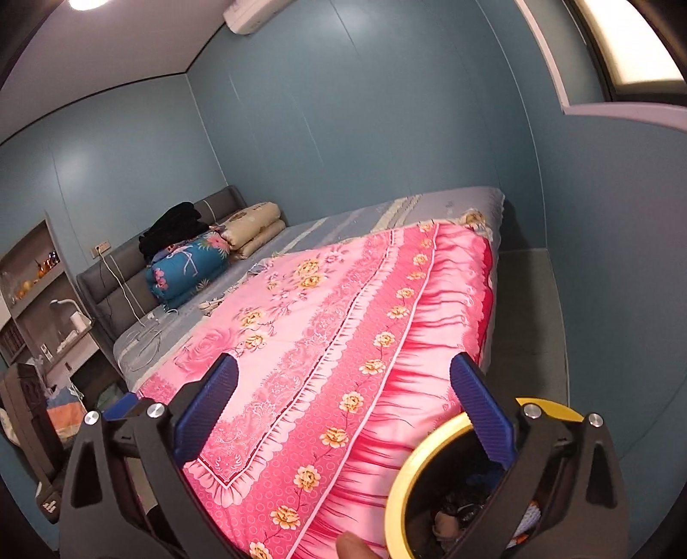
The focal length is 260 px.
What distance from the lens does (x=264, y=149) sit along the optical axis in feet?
6.710

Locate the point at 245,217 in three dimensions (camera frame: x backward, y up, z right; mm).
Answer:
(-2017, 504, -816)

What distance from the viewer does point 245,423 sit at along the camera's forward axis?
0.495 m

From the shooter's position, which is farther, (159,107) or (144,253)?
(159,107)

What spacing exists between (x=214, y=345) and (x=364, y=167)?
57.67 inches

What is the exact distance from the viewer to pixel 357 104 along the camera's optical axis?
146.8 cm

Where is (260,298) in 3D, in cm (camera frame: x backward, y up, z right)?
(-109.0, -8.0, -36.4)

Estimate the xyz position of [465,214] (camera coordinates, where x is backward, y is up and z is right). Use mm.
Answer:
(-923, 250, 463)

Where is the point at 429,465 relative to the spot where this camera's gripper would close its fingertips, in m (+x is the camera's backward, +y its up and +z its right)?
(-0.134, -0.200, 0.106)

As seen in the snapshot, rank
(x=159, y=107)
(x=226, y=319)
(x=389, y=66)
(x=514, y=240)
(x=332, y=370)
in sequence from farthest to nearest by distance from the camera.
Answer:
(x=159, y=107), (x=514, y=240), (x=389, y=66), (x=226, y=319), (x=332, y=370)

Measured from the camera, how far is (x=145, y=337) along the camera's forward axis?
1288 millimetres

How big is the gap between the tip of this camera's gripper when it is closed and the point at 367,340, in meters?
0.494

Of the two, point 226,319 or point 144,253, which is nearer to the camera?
point 226,319

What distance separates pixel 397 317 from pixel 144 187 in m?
2.443

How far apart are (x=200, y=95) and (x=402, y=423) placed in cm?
319.8

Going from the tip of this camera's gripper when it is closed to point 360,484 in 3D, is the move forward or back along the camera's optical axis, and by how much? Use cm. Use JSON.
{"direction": "forward", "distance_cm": 17.7}

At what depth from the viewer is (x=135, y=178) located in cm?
168.9

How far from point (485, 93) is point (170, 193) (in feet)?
8.629

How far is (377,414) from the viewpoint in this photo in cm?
42.1

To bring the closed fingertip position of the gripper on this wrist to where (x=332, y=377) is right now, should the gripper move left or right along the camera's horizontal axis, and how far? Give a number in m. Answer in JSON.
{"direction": "left", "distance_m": 0.029}

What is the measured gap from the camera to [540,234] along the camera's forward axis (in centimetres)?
132.2

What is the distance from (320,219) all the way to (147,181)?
1.697 m

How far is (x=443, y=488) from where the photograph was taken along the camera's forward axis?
0.889 feet

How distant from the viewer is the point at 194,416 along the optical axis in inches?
2.88

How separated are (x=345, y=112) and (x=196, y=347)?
1654 millimetres

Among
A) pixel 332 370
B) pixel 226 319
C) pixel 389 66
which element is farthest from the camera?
pixel 389 66

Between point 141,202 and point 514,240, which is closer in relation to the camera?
point 514,240
